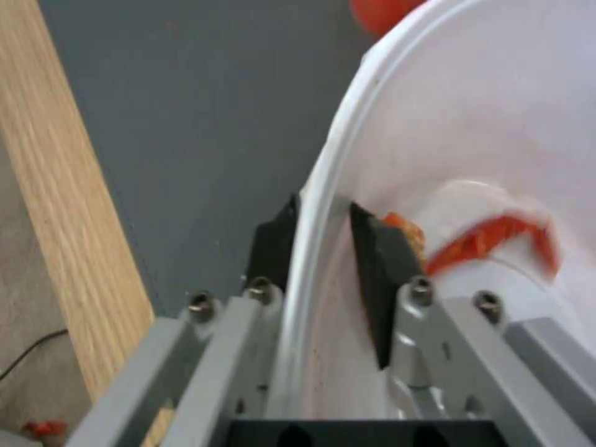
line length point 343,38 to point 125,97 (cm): 15.0
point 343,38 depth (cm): 22.2
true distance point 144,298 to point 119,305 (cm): 1.1
